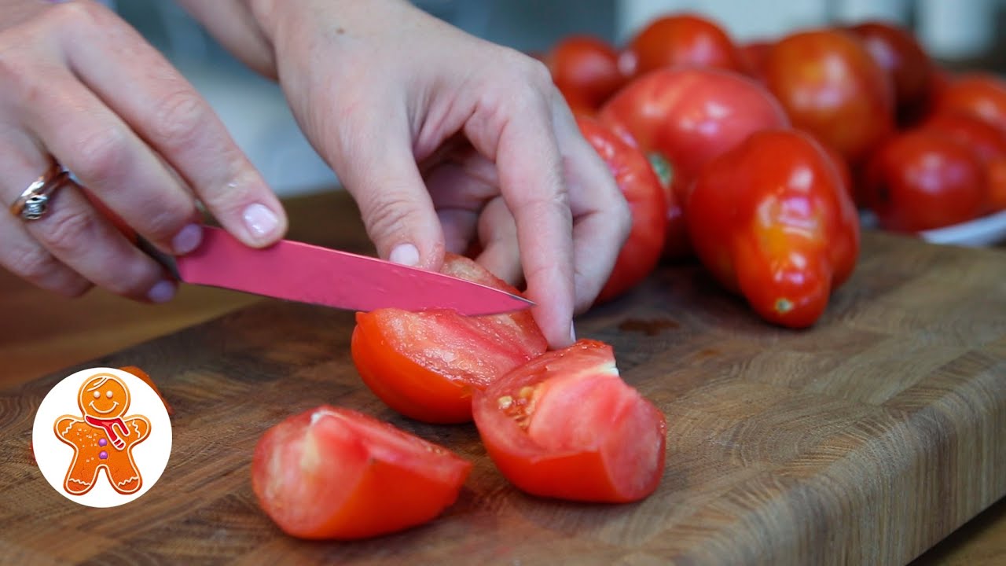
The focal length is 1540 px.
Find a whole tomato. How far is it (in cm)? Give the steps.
Location: (775, 225)
Opposite edges: (744, 140), (811, 323)
Span in the image = sqrt((811 - 744)^2 + (323 - 140)^2) = 195 px
Physical span: about 6.6 cm
Distance = focal length * physical span / span in the image = 1540 * 6.6 / 195 = 52.1 cm
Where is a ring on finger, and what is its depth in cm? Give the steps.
Location: (39, 193)
Opposite edges: (18, 217), (64, 167)
Span in the image = sqrt((64 - 18)^2 + (217 - 167)^2) = 68 px
Physical span: about 1.9 cm
Distance = focal length * physical span / span in the image = 1540 * 1.9 / 68 = 43.0 cm
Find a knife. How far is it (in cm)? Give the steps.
Location: (330, 277)
Opposite edges: (137, 244), (532, 304)
Span in the image = sqrt((532 - 137)^2 + (304 - 244)^2) = 400 px
Physical span: about 11.3 cm
Distance = focal length * physical span / span in the image = 1540 * 11.3 / 400 = 43.5 cm
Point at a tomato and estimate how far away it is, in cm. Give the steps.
Location: (350, 475)
Opposite edges: (251, 469), (463, 482)
Span in the image = sqrt((463 - 251)^2 + (482 - 469)^2) = 212 px
Physical span: about 5.0 cm
Distance = focal length * physical span / span in the image = 1540 * 5.0 / 212 = 36.3 cm
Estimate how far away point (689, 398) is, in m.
0.446
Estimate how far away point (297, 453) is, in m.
0.368
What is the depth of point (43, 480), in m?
0.404
